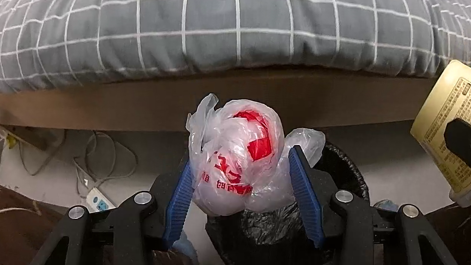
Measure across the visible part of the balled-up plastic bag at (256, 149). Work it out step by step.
True span ≈ 5.4 cm
Edge pixels: (252, 101), (263, 211)
Apparent span = √((263 - 252)² + (211 - 101)²) = 111 px
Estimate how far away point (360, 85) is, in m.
0.295
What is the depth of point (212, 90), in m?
0.294
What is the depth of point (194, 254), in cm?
50.4
